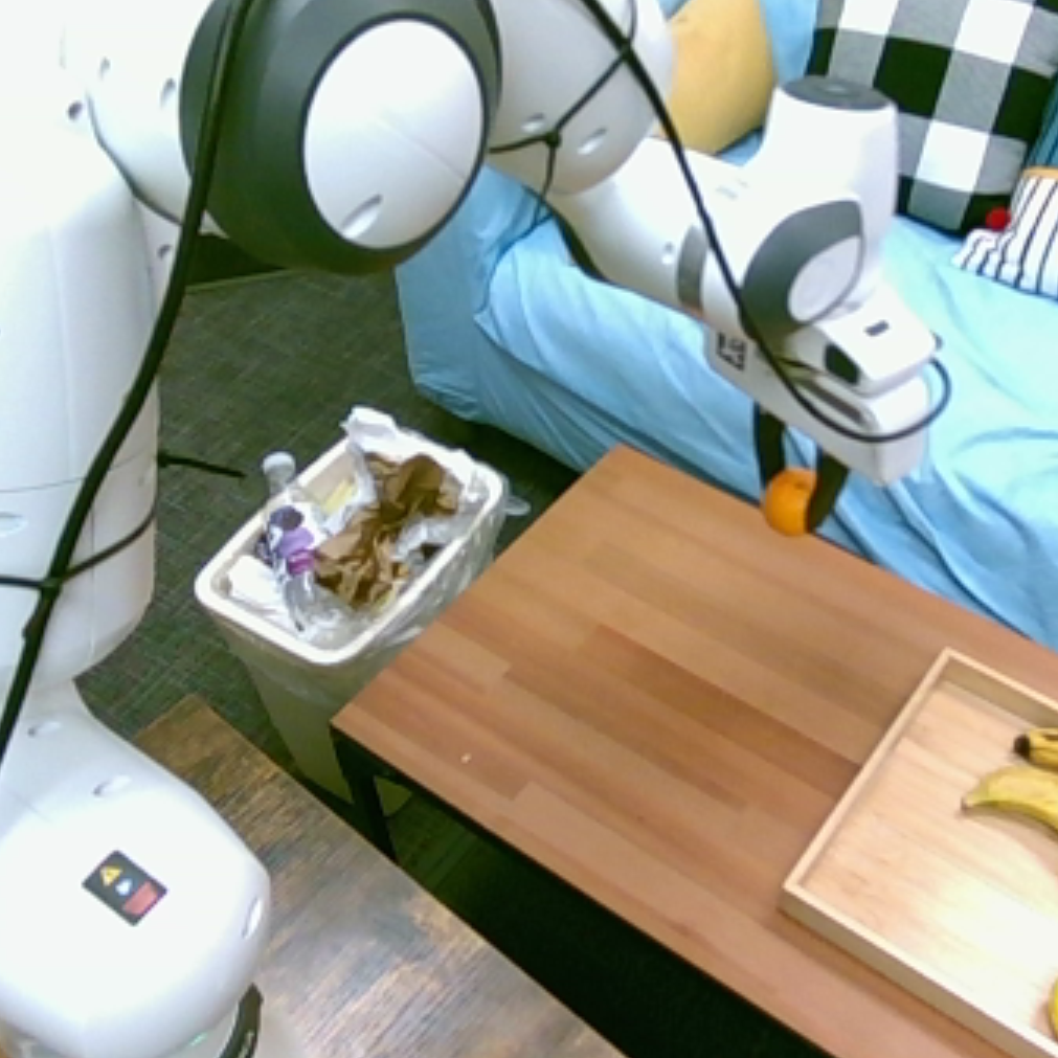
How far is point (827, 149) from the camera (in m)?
0.743
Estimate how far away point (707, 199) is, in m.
0.743
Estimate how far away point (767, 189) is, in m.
0.734
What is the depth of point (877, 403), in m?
0.833
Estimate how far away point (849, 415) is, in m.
0.875
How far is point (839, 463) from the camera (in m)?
0.930
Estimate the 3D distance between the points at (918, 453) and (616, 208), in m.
0.273
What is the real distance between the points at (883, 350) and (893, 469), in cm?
8.6
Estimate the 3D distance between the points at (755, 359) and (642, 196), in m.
0.211
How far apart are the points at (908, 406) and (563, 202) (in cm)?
35.2
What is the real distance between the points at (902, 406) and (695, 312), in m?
0.167
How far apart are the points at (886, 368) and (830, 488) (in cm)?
15.1
